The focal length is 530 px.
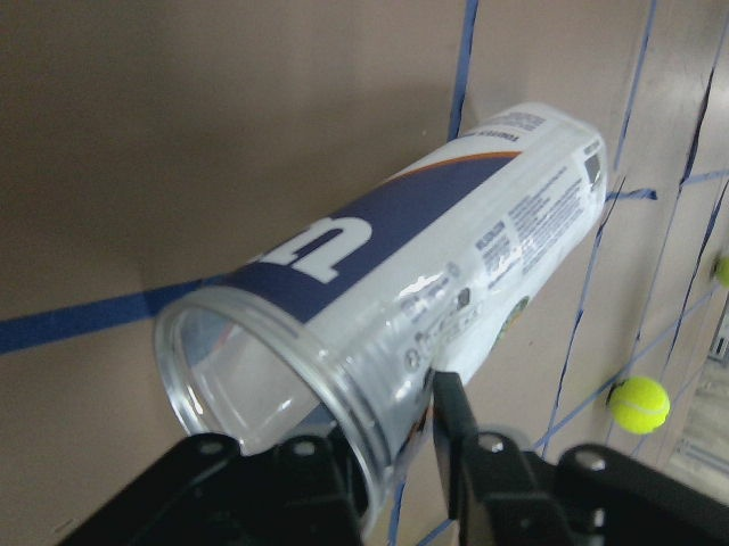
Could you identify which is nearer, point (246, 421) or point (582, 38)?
point (246, 421)

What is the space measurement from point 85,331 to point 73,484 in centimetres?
5.4

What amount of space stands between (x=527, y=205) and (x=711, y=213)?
743 mm

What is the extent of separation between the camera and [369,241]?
0.16 meters

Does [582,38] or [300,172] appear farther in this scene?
[582,38]

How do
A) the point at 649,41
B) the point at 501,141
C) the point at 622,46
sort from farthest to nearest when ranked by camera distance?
the point at 649,41, the point at 622,46, the point at 501,141

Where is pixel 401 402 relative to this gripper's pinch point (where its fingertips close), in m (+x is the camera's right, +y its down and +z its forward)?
(-0.004, -0.004, -0.018)

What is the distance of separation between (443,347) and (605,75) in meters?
0.30

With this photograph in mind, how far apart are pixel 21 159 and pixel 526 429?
451mm

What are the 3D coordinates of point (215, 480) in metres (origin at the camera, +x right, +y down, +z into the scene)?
(-0.030, 0.039, 0.100)

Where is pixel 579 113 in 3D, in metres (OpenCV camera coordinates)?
(0.140, -0.108, 0.363)

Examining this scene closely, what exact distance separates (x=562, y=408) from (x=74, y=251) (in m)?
0.50

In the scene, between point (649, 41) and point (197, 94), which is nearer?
point (197, 94)

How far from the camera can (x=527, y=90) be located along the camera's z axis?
0.31 metres

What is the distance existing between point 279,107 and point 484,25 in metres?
0.13

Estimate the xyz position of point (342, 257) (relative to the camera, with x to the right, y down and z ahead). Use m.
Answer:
(-0.009, -0.004, 0.148)

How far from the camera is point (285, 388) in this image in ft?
0.64

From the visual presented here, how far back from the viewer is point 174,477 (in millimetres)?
98

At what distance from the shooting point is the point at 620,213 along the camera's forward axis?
1.605 ft

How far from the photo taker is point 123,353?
0.17 metres

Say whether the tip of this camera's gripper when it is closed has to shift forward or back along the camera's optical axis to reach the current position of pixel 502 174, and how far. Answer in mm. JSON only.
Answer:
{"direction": "forward", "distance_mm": 40}

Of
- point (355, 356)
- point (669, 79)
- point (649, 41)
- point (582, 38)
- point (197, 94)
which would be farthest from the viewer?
point (669, 79)

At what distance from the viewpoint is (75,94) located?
141 millimetres

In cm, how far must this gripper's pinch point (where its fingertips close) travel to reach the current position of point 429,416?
0.7

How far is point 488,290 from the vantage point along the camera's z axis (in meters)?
0.18

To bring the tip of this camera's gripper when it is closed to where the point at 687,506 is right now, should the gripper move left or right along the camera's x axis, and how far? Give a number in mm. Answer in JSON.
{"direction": "right", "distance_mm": 42}

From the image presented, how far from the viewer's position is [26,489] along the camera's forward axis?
16.3 cm
